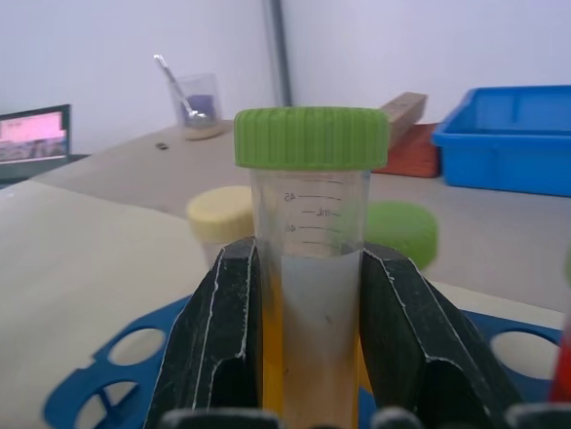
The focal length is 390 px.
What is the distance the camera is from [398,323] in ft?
0.216

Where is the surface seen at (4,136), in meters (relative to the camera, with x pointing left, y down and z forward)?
(0.717, -0.200, 0.948)

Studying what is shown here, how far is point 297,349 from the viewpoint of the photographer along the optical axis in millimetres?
83

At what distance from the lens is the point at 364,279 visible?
8.6 cm

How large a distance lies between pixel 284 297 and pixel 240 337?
23 millimetres

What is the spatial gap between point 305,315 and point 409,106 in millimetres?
472

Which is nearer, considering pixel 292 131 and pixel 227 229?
pixel 292 131

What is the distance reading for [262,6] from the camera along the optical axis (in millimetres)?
908

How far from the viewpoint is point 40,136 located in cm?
94.4

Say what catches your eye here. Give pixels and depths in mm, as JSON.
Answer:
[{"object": "green-capped yellow tube", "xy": [310, 258], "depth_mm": 76}]

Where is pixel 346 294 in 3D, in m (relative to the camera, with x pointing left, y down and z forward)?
(-0.013, 0.017, 0.081)

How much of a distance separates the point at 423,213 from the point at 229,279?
0.094m

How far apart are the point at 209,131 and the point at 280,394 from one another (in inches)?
27.73

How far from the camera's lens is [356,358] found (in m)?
0.090

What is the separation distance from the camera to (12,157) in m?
0.951

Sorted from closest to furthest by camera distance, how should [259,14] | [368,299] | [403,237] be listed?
1. [368,299]
2. [403,237]
3. [259,14]

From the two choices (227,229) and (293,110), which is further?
(227,229)

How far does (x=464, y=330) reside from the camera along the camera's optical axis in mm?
62
